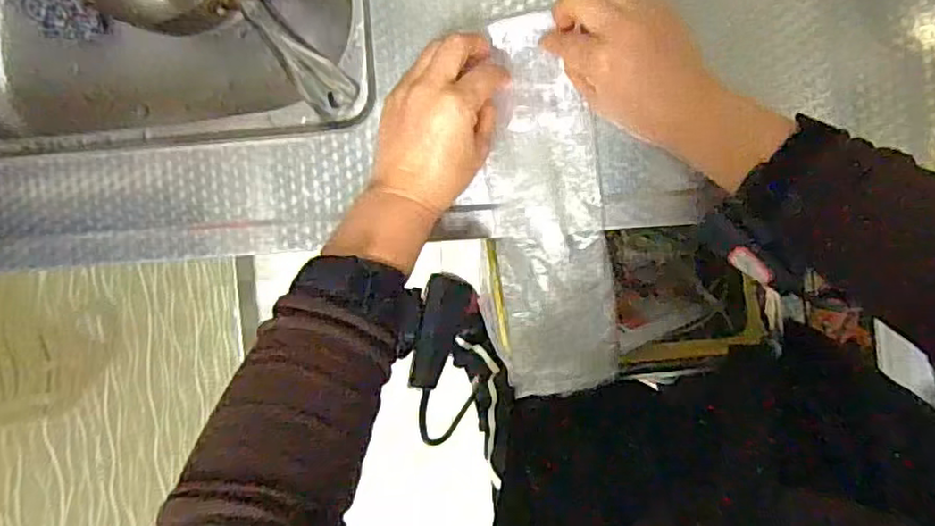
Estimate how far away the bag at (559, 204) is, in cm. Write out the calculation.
Edge pixels: (517, 16), (559, 395)
Actual size ≈ 27.8 cm
Size in the image = √((559 - 517)² + (395 - 16)²) = 381 px
Focal length ≈ 650 px
Depth = focal length × actual size / size in the image = 650 × 27.8 / 381 = 47.4 cm
